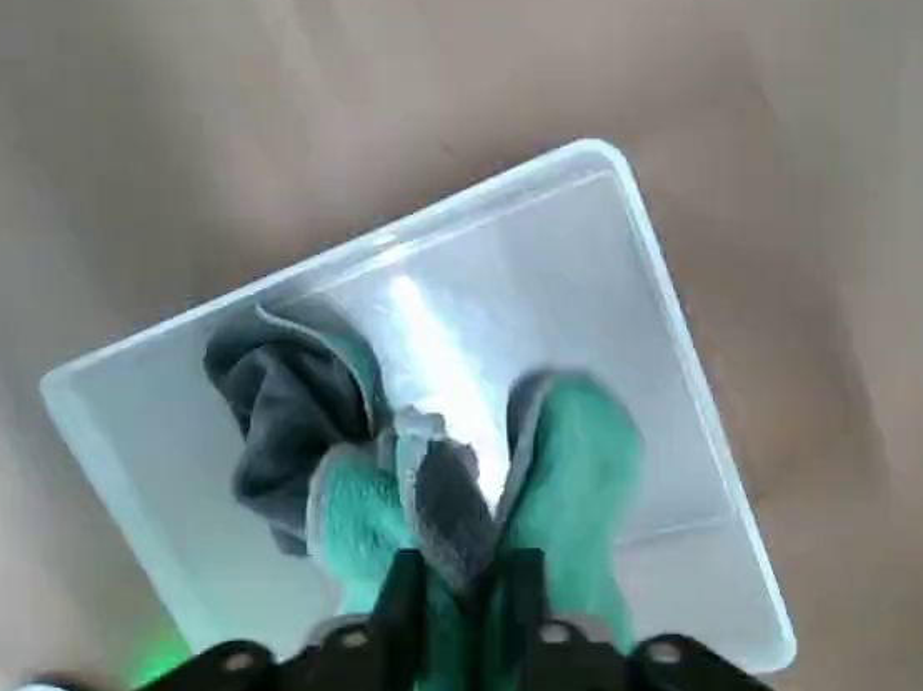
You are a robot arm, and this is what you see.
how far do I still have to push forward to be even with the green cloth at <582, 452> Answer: 0.9 cm
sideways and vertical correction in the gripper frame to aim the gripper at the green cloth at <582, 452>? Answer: right: 2.7 cm; up: 2.8 cm
